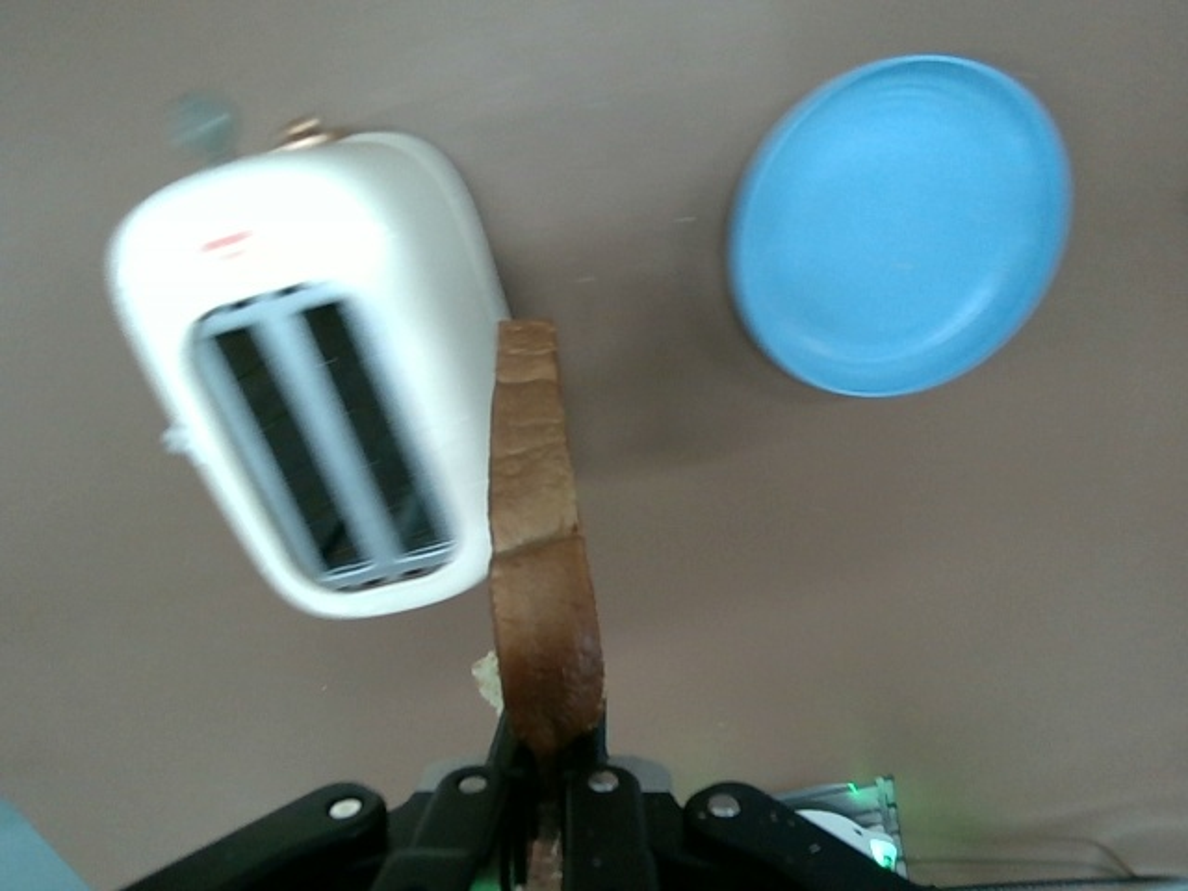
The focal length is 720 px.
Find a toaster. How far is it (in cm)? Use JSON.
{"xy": [277, 277], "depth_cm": 29.5}
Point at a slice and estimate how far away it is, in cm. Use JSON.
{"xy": [541, 541], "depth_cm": 14.5}
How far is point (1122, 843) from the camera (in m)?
0.703
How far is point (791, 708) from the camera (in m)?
0.617
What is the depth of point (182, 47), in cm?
39.9
